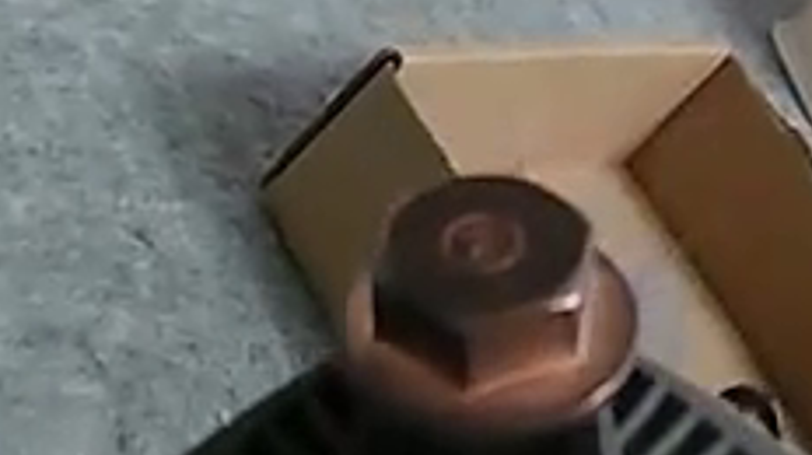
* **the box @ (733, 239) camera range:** 45 cm
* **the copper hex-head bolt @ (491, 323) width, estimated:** 2 cm
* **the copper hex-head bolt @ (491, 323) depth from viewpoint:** 11 cm
